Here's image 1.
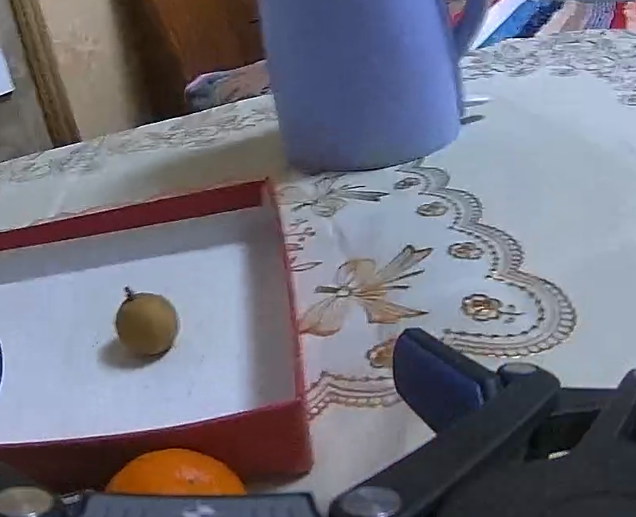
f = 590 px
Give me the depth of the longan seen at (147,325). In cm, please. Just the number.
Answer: 25.5
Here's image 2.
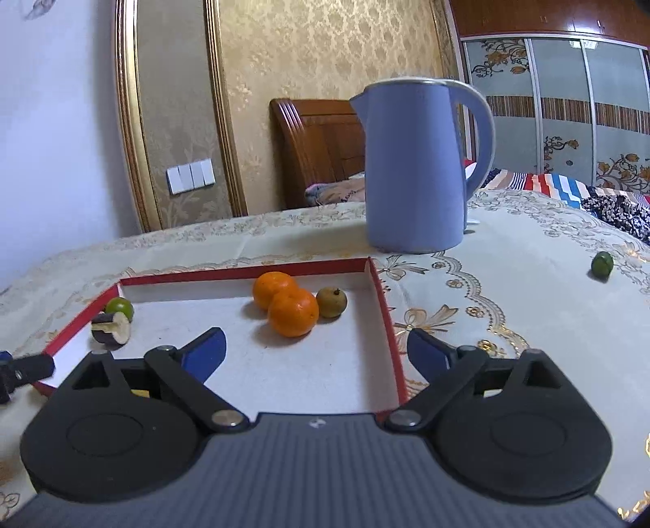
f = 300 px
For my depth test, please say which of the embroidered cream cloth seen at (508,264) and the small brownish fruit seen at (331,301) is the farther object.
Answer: embroidered cream cloth
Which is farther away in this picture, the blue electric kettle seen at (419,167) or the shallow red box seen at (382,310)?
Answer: blue electric kettle
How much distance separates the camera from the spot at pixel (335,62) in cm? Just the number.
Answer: 140.2
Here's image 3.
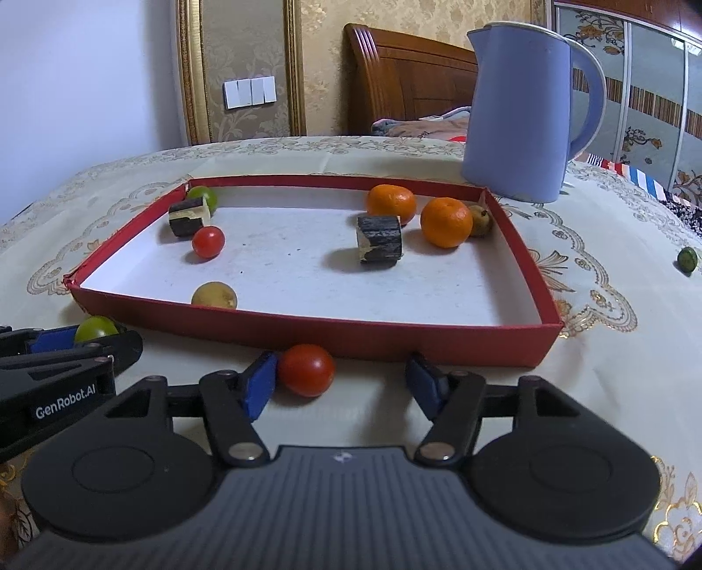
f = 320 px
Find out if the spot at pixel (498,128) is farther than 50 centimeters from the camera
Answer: No
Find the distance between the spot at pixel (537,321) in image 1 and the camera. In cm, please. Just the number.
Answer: 24.1
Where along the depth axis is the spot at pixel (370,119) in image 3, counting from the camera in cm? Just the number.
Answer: 112.4
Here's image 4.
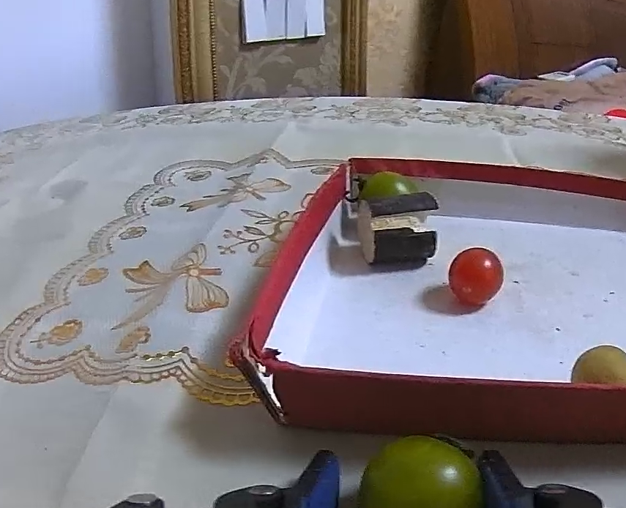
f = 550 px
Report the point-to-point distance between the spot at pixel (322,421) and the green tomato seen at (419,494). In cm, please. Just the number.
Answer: 5.9
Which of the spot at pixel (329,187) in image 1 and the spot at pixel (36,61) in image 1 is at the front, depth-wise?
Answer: spot at pixel (329,187) in image 1
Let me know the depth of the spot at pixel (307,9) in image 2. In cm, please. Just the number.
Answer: 119.5
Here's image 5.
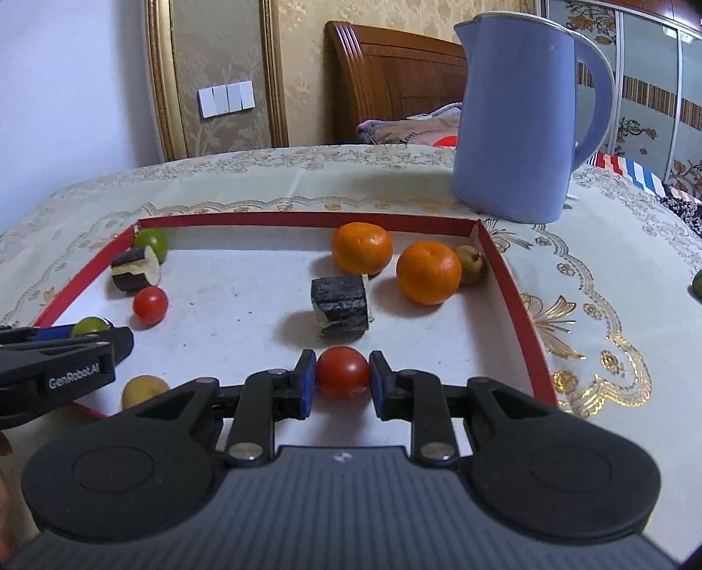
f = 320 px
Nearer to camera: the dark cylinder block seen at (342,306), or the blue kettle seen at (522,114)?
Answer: dark cylinder block
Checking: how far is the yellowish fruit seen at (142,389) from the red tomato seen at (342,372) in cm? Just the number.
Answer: 10.3
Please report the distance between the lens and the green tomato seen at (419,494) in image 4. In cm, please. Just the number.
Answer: 12.0
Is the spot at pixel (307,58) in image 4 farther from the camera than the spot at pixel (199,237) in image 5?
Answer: Yes
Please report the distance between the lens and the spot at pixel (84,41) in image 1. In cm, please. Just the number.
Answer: 115.7
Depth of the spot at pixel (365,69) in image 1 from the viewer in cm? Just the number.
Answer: 40.9
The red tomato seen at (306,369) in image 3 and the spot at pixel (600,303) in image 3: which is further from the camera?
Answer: spot at pixel (600,303) in image 3
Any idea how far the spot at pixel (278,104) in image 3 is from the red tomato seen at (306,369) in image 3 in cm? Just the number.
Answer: 106.4
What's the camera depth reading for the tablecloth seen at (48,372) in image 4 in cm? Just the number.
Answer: 22.2
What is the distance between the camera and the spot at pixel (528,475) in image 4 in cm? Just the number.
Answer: 15.6
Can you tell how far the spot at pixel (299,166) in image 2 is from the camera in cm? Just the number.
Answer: 121.8
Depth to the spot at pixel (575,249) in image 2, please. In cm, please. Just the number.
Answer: 32.0
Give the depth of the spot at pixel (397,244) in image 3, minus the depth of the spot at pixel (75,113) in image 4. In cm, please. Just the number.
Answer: -67.0
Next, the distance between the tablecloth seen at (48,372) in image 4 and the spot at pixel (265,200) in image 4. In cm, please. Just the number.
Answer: 19.4
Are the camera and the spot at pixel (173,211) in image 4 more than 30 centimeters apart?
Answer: Yes
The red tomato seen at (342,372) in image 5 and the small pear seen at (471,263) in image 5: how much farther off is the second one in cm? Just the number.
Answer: 8.6
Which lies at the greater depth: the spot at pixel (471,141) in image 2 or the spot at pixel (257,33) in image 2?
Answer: spot at pixel (471,141) in image 2
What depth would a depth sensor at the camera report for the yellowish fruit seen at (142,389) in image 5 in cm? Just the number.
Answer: 13.8
